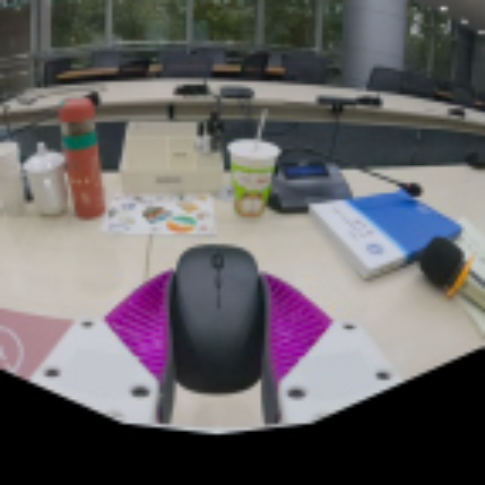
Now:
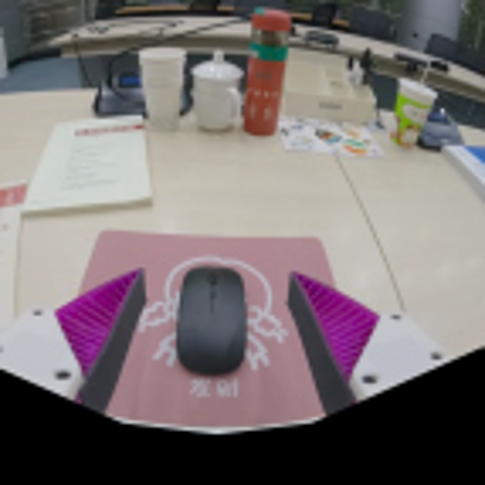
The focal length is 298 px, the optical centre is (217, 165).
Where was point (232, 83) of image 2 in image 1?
[49, 173]
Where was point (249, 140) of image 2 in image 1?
[74, 224]
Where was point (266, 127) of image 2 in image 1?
[90, 210]
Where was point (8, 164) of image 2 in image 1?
out of view
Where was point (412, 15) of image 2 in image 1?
[353, 51]
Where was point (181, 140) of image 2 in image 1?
[20, 225]
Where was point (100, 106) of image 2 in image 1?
out of view
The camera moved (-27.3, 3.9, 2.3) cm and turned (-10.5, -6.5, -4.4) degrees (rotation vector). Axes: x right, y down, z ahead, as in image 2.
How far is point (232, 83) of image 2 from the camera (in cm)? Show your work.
In image 1: (49, 173)
Lens distortion: too large to triangulate
Depth ≈ 48.5 cm
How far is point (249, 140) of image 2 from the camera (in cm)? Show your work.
In image 1: (74, 224)
Lens distortion: too large to triangulate
Depth ≈ 52.6 cm
